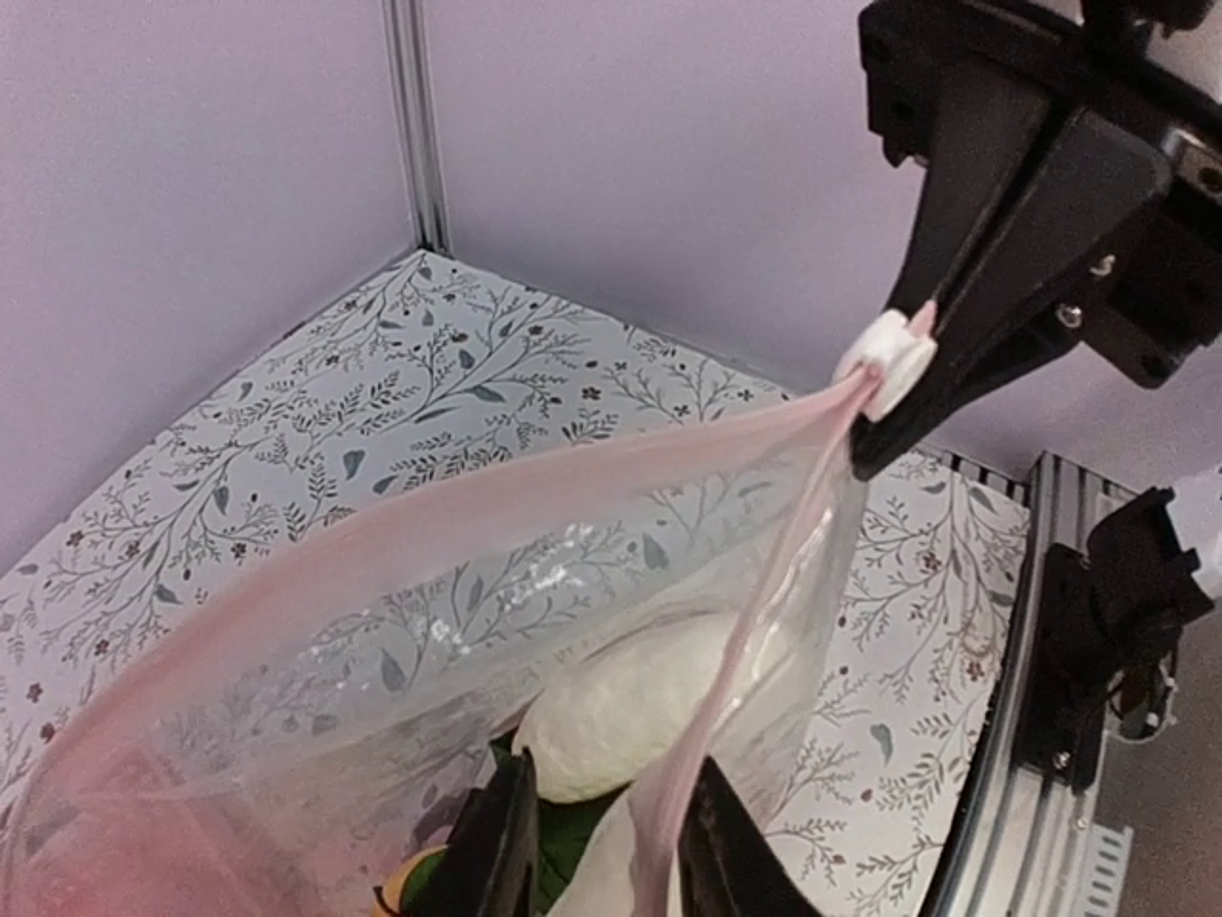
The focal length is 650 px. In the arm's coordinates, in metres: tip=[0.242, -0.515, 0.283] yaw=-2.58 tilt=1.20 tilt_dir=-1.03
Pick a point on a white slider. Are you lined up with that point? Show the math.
White slider: pixel (888, 348)
Spot straight below the gripper: (584, 899)
Error right in the image: about 0.041 m
Error up in the image: about 0.048 m
Image right, in the arm's axes = (cos(yaw), sin(yaw)) = (cos(-2.58), sin(-2.58)) = (-0.846, -0.533)
Image up, in the arm's axes = (-sin(yaw), cos(yaw)) = (0.533, -0.846)
Move = error right * image right + error up * image up = 0.041 * (-0.846, -0.533) + 0.048 * (0.533, -0.846) = (-0.009, -0.062) m
Goal = tip + move = (0.242, -0.515) + (-0.009, -0.062) = (0.233, -0.577) m
Distance to move = sqrt((-0.009)^2 + (-0.062)^2) = 0.063 m
Lined up (within 0.02 m)? 0.063 >= 0.02, so no
